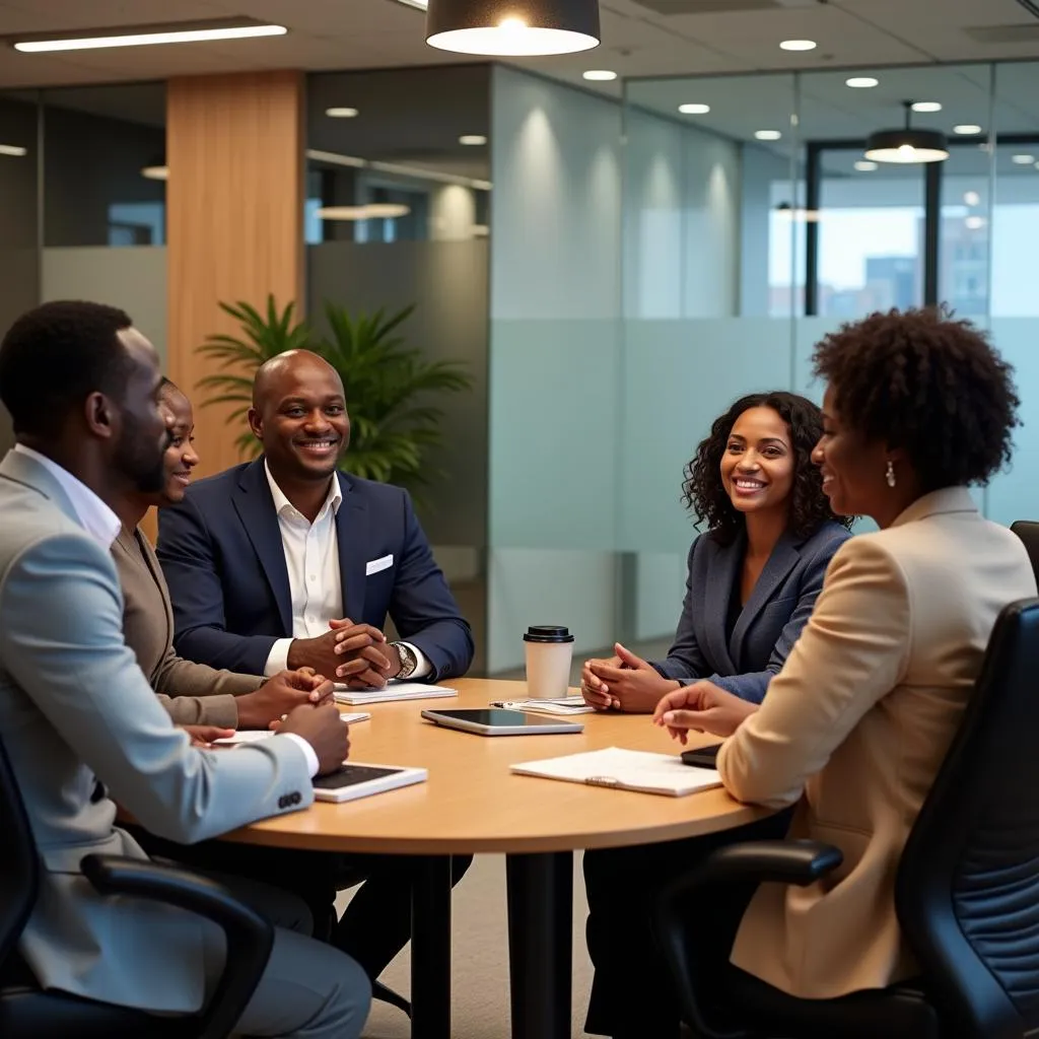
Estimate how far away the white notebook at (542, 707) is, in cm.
341.0
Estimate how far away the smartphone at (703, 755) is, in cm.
276.8
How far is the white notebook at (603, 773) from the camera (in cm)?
269.5
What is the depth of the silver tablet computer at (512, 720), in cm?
312.5
